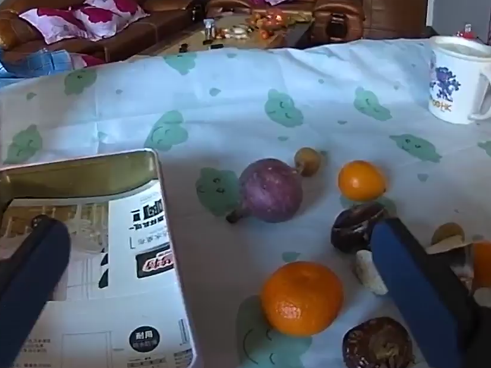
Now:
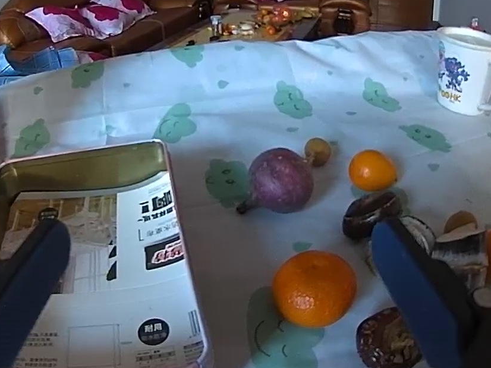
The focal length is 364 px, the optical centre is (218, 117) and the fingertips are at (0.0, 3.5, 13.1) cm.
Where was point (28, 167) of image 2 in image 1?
[21, 174]
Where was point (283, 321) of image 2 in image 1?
[271, 330]
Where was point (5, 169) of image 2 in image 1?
out of view
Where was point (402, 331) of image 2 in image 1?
[388, 341]
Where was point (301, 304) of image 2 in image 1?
[289, 314]
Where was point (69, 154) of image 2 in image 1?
[61, 162]
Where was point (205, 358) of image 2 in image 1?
[194, 366]
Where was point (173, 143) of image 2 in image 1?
[164, 151]
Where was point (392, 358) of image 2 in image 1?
[377, 367]
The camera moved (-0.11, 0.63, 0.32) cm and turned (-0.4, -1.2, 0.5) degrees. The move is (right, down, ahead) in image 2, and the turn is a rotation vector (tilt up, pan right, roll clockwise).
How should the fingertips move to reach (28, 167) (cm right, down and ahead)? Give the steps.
Same point in image 1: (21, 174)
Lens distortion: too large to triangulate
Estimated depth ≈ 28.4 cm
Right of the camera ≈ -16.5 cm
Down from the camera ≈ 4.3 cm
Offset = (right, down, depth) − fingertips = (-16.5, 4.3, 28.4) − (0.0, 3.5, 13.1) = (-16.5, 0.8, 15.3) cm
Between the fingers? no
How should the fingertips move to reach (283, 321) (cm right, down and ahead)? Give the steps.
Same point in image 1: (271, 330)
Lens distortion: too large to triangulate
Estimated depth ≈ 18.6 cm
Right of the camera ≈ 3.8 cm
Down from the camera ≈ 11.9 cm
Offset = (right, down, depth) − fingertips = (3.8, 11.9, 18.6) − (0.0, 3.5, 13.1) = (3.8, 8.4, 5.5) cm
Between the fingers? no
